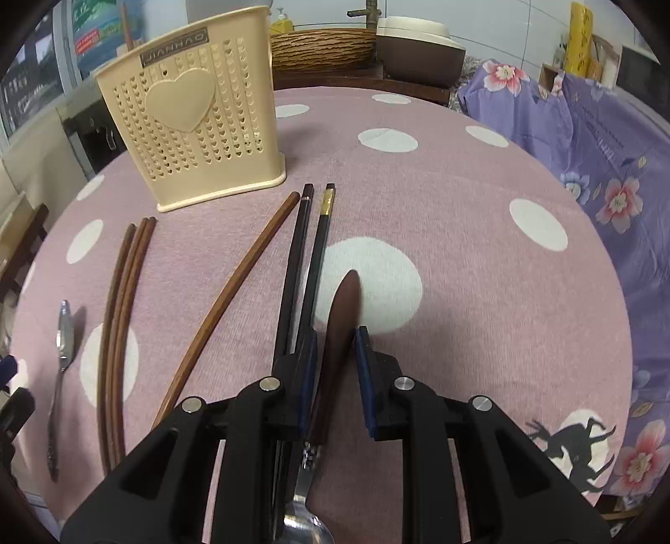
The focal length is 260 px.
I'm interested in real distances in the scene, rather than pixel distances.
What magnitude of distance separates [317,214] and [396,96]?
37.3 cm

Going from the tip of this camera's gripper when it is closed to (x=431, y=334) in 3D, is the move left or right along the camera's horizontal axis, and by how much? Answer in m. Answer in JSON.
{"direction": "right", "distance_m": 0.051}

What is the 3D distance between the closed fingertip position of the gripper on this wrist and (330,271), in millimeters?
45

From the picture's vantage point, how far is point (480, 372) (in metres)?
0.115

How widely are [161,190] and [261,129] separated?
109mm

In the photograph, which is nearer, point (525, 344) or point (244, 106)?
point (525, 344)

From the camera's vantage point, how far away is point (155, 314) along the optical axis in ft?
0.458

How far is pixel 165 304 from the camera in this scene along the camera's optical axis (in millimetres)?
144

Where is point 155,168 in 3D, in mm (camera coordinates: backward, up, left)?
(-169, 88, 155)

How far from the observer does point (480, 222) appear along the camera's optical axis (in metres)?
0.183

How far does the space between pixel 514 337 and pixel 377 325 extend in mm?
87

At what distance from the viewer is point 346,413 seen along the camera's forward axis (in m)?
0.108

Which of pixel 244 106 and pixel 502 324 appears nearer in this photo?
pixel 502 324

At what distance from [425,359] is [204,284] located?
0.141 m

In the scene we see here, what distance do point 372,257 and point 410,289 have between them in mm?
32

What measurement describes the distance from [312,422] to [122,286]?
0.169m

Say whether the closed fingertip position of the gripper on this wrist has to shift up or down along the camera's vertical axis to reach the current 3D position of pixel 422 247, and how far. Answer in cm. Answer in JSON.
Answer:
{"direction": "up", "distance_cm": 5.2}

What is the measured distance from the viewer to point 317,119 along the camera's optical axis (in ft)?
1.034

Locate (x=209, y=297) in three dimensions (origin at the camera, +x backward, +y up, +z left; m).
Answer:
(-0.147, -0.017, 0.079)

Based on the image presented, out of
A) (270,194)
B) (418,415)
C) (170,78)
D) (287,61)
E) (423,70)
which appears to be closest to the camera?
(418,415)

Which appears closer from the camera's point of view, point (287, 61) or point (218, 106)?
point (218, 106)

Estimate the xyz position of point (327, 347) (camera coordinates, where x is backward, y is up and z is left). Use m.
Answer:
(-0.125, -0.039, 0.004)

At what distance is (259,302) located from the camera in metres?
0.145

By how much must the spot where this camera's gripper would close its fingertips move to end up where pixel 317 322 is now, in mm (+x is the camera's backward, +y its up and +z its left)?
(-8, 8, 11)

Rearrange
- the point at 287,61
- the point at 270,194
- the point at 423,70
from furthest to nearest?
1. the point at 287,61
2. the point at 423,70
3. the point at 270,194

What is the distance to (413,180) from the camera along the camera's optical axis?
0.706 ft

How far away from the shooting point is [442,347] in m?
0.125
